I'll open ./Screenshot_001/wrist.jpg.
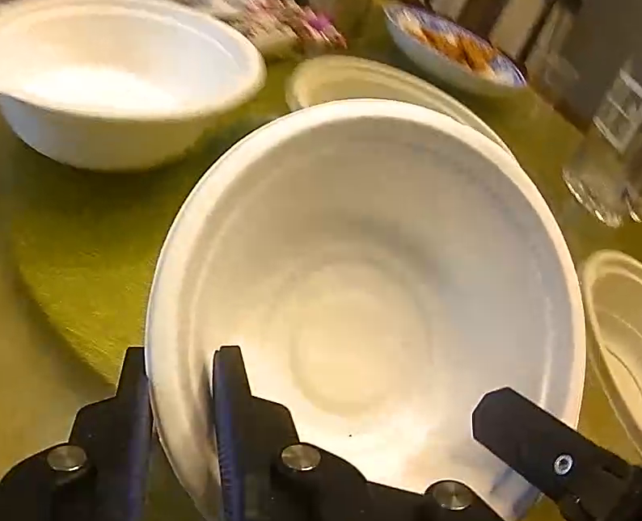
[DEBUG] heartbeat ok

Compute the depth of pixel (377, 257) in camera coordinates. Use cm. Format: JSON {"result_cm": 17.2}
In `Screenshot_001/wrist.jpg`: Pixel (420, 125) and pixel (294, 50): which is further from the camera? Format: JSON {"result": "pixel (294, 50)"}
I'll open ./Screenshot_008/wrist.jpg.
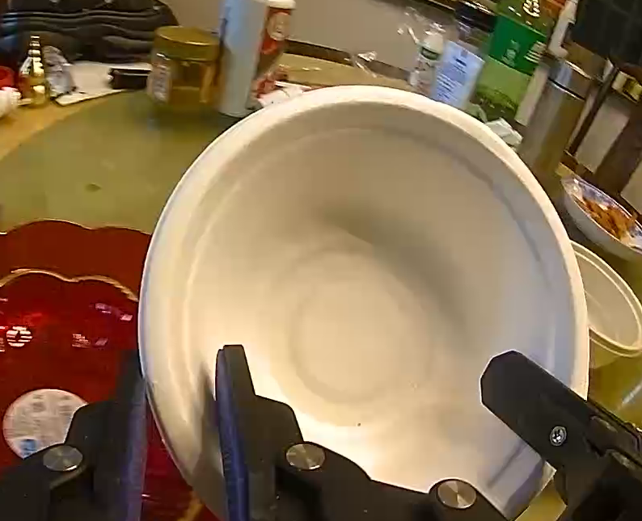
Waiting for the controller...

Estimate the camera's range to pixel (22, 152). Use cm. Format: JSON {"result_cm": 37.8}
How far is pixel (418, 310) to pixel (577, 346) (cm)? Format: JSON {"result_cm": 5.9}
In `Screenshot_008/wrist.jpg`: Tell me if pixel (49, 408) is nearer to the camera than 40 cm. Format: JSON {"result": true}
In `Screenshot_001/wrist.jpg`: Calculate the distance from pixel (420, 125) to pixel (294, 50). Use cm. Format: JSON {"result_cm": 29.6}
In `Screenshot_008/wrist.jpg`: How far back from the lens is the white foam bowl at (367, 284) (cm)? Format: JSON {"result_cm": 17.1}
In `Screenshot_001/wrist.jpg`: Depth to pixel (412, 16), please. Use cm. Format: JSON {"result_cm": 56.7}
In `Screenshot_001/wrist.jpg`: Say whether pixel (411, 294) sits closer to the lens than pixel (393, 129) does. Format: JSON {"result": false}
